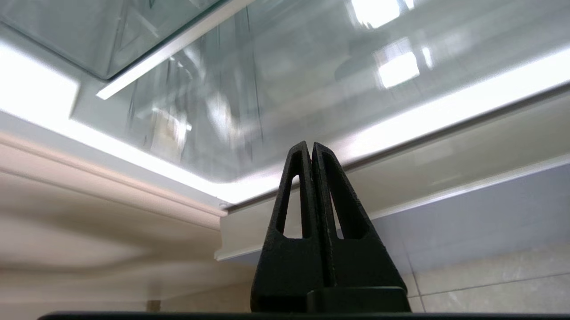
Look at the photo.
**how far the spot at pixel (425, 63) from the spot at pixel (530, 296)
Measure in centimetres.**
94.1 centimetres

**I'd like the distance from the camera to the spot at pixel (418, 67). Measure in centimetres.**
25.4 centimetres

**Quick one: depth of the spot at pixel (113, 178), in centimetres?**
34.1 centimetres

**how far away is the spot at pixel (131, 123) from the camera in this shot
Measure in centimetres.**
26.8 centimetres

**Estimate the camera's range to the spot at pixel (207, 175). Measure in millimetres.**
348 millimetres

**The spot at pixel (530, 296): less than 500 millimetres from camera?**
No

